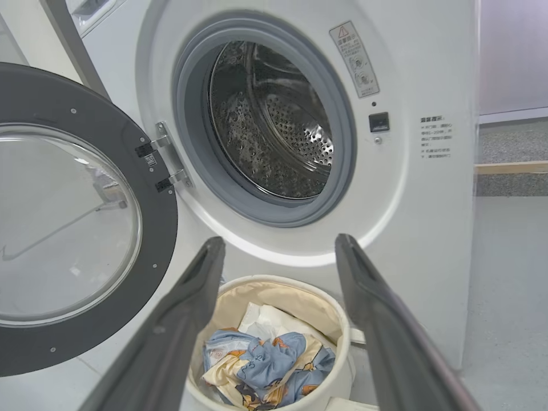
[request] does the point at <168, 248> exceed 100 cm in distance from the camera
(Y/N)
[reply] N
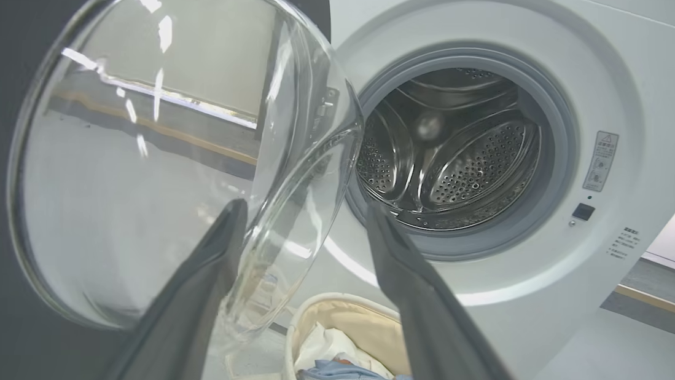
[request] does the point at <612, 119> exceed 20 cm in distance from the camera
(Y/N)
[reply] Y
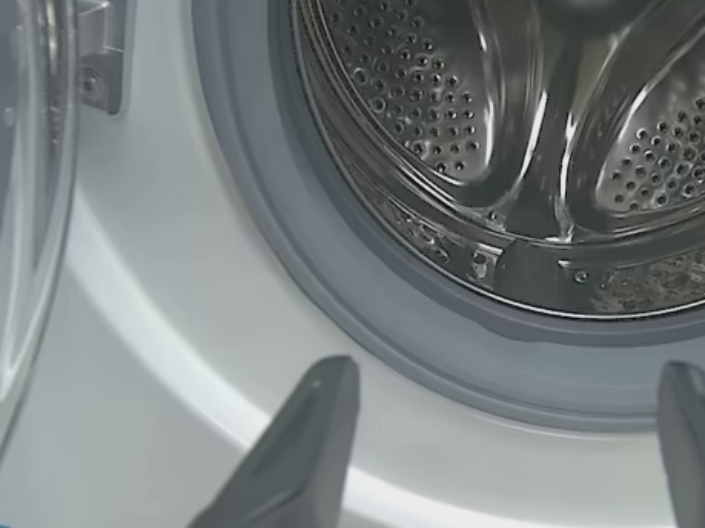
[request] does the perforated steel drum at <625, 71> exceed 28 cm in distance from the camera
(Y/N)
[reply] Y
